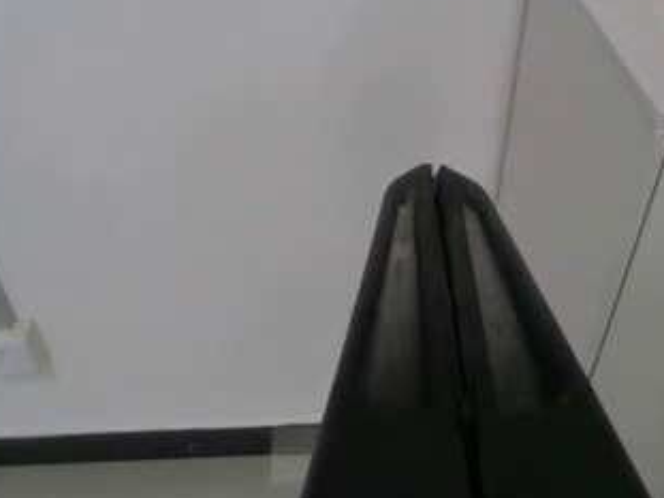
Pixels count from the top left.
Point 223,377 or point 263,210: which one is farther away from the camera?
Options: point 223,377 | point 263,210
point 223,377
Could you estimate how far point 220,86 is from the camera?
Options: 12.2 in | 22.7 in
22.7 in
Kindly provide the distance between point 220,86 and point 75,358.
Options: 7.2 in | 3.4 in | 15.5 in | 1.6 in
15.5 in
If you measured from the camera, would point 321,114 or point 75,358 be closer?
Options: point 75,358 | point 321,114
point 321,114
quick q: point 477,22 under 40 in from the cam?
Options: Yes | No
Yes
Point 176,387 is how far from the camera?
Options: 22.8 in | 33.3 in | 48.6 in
33.3 in
